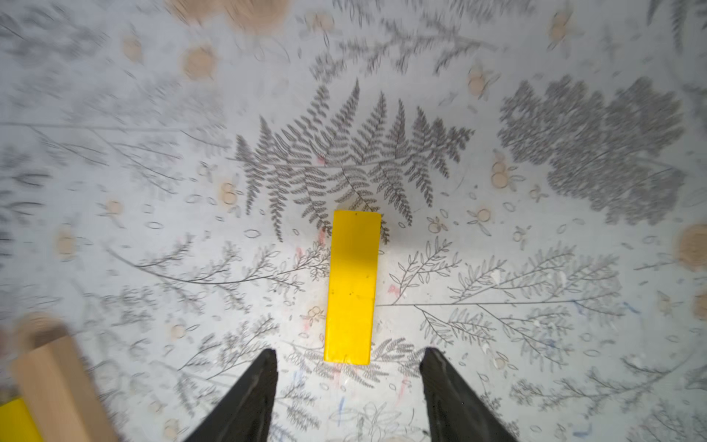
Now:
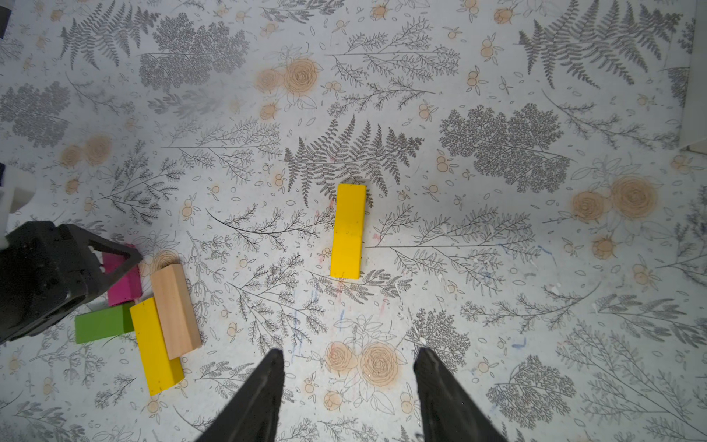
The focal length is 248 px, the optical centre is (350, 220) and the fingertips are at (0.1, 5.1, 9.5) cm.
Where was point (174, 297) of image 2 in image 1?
[59, 397]
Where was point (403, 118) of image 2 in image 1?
[442, 92]
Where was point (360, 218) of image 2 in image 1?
[371, 267]
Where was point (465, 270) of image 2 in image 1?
[521, 338]
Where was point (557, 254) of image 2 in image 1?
[647, 314]
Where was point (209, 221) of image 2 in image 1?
[111, 262]
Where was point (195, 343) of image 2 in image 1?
out of view
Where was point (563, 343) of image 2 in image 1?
[637, 428]
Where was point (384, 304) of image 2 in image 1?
[403, 387]
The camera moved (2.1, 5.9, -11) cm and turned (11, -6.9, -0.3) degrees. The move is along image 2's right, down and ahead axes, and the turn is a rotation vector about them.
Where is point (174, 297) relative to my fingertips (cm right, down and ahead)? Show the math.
Match in image 1: (59, 397)
Lens distortion: small
Without the rotation = (59, 397) rotated by (-11, 6.9, 0.3) degrees = (82, 448)
Disparity in y = 448 - 297 = 151 px
Pixels from centre = 448 - 220 = 228 px
Depth = (focal length * move down - pixels from centre * move ahead) / disparity = (248 * 5.9 - 228 * (-11)) / 151 = (1463.2 - (-2508)) / 151 = 3971.2 / 151 = 26.3 cm
Right of the camera: about -18.7 cm
Down from the camera: about 7.6 cm
Offset = (right, down, depth) - fingertips = (-18.7, 7.6, 26.3) - (0.1, 5.1, 9.5) = (-18.8, 2.5, 16.8) cm
If I closed now, would that point be between the fingertips? no
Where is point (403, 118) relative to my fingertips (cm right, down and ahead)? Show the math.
Match in image 1: (442, 92)
Lens distortion: small
Without the rotation = (442, 92) rotated by (-11, 6.9, 0.3) degrees = (470, 143)
Disparity in x = 470 - 403 = 67 px
Pixels from centre = 470 - 350 = 120 px
Depth = (focal length * move right - pixels from centre * move ahead) / disparity = (248 * 2.1 - 120 * (-11)) / 67 = (520.8 - (-1320)) / 67 = 1840.8 / 67 = 27.5 cm
Right of the camera: about 5.9 cm
Down from the camera: about -10.5 cm
Offset = (right, down, depth) - fingertips = (5.9, -10.5, 27.5) - (0.1, 5.1, 9.5) = (5.8, -15.6, 18.0) cm
If I closed now, would that point be between the fingertips? no
